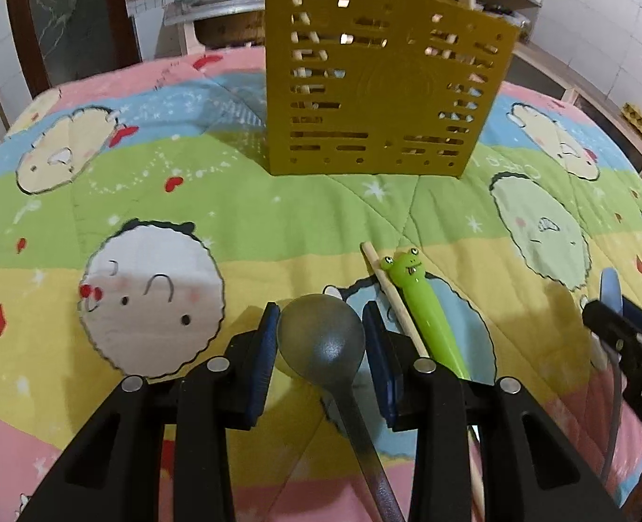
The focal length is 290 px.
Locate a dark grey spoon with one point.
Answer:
(325, 340)

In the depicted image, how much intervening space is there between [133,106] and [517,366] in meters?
0.389

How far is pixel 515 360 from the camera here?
0.425 ft

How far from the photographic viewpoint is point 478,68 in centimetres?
12.8

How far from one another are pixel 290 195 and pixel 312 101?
0.197 feet

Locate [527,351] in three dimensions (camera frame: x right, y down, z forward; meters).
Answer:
(0.119, 0.055, 0.132)

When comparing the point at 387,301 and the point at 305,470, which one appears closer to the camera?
the point at 305,470

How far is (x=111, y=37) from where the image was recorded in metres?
0.761

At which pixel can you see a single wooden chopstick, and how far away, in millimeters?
[396,302], 141 millimeters

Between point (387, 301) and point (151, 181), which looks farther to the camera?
point (151, 181)

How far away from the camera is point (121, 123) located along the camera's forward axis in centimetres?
20.9

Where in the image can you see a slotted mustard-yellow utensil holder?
(382, 81)

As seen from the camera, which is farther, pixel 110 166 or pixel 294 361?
pixel 110 166

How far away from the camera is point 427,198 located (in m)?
0.185

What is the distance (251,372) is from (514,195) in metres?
0.226

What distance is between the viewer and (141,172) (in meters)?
0.179

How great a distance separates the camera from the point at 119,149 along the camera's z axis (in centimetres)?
19.1

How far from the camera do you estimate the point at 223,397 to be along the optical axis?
0.231 ft

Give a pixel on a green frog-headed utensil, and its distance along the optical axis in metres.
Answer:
(424,307), 0.135 metres

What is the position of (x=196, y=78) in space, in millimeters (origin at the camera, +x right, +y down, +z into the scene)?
(-138, -198, 253)

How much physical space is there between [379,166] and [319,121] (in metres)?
0.055
